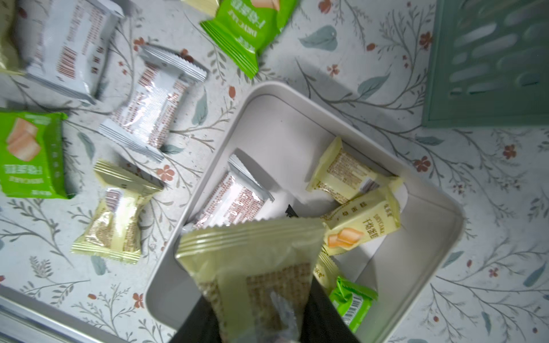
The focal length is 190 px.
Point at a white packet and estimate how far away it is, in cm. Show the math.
Location: (136, 126)
Edges: (128, 148), (177, 55)
Span in the image = sqrt((177 - 128)**2 + (148 - 55)**2) = 105 px
True span ~ 8.6 cm
Depth = focal length * true span / span in the image = 190 * 8.6 / 105 = 15.6 cm
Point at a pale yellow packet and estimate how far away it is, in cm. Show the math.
Location: (364, 219)
Edges: (351, 200), (368, 241)
Span in the image = sqrt((368 - 351)**2 + (241 - 200)**2) = 44 px
True span ~ 4.0 cm
Depth = focal length * true span / span in the image = 190 * 4.0 / 44 = 17.3 cm
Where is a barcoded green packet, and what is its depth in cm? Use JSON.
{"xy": [351, 297], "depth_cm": 15.6}
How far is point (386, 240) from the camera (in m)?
0.196
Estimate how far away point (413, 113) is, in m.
0.186
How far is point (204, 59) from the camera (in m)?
0.171
